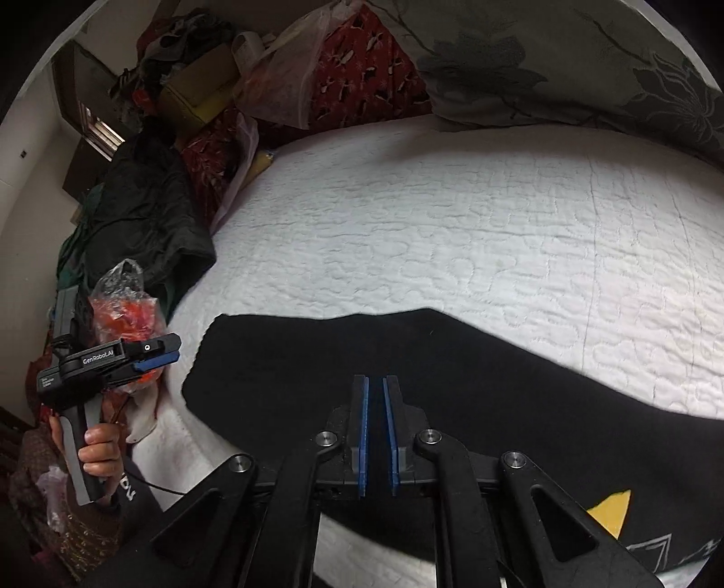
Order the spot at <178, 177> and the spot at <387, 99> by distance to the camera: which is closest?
Should be the spot at <387, 99>.

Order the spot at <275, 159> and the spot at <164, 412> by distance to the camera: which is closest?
Should be the spot at <164, 412>.

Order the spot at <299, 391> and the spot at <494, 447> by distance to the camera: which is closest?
Should be the spot at <494, 447>.

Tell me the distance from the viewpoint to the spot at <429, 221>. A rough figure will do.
Somewhere near 24 centimetres.

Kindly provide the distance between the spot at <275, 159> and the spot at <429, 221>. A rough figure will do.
~50 centimetres

